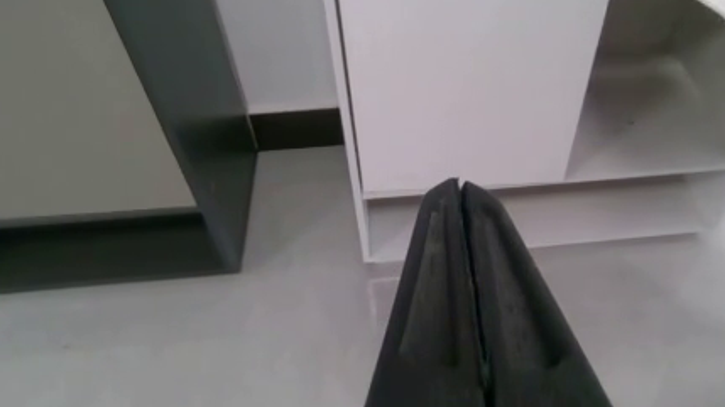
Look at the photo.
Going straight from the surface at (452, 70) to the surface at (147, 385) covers 479 millimetres.
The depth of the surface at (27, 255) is 751 millimetres.
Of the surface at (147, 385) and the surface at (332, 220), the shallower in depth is the surface at (147, 385).
